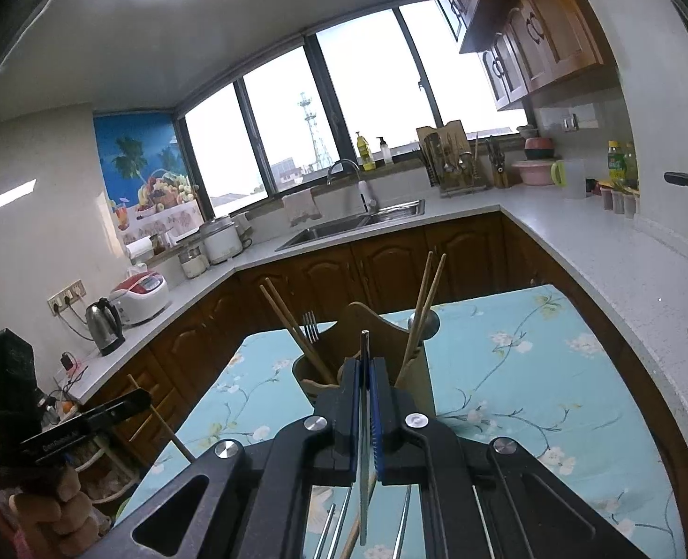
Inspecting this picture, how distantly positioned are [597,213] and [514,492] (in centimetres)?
96.8

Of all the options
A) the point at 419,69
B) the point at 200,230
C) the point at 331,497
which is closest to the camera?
the point at 331,497

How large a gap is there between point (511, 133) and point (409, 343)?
1704 mm

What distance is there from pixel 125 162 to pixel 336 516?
2137 mm

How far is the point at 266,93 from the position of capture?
64.67 inches

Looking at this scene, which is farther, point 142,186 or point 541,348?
point 142,186

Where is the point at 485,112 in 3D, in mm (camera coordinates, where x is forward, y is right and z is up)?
(1377, 839, 1026)

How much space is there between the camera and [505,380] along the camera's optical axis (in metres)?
0.332

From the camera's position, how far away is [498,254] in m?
1.078

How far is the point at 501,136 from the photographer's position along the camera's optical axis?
4.297 ft

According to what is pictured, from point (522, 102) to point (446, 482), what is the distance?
1.606 meters

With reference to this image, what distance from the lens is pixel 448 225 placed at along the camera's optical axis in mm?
1104

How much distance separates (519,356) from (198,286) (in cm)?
142.7

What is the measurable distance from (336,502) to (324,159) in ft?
5.927

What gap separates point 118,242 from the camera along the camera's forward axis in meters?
1.288

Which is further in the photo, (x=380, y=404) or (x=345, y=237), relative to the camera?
(x=345, y=237)

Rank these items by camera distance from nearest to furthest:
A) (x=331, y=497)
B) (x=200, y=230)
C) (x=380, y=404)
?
(x=380, y=404), (x=331, y=497), (x=200, y=230)

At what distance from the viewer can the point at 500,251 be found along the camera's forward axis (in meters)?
1.071

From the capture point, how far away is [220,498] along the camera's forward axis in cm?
4.7

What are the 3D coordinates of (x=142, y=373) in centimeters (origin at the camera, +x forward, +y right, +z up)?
(85.9, -77.6, -34.7)

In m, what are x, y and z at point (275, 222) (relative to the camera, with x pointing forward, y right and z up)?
(1.868, -0.456, 0.381)

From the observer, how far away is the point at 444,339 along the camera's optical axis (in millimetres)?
464

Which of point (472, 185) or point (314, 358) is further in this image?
point (472, 185)
